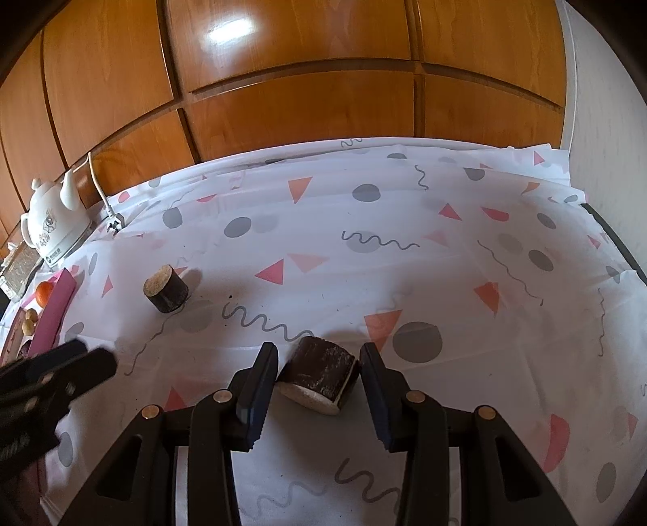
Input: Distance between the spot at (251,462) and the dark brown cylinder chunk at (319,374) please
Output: Approximately 61 mm.
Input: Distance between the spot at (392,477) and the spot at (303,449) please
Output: Approximately 45 mm.
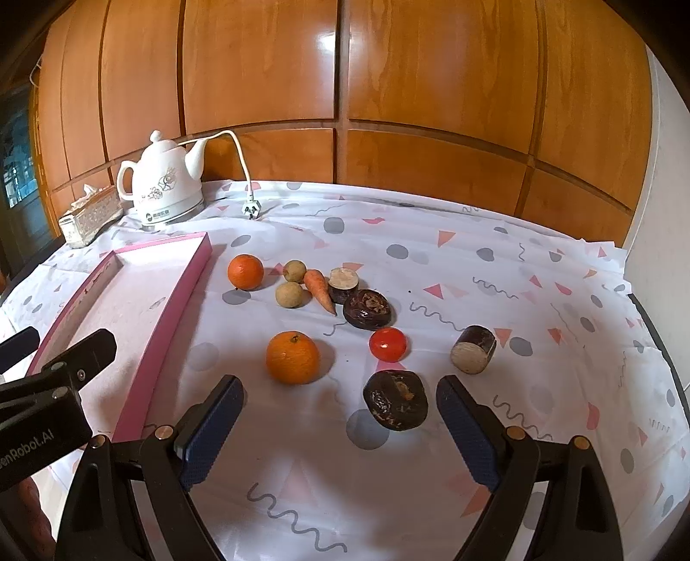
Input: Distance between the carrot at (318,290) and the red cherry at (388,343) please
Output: Approximately 94 mm.
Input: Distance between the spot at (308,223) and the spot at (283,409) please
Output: Approximately 282 mm.
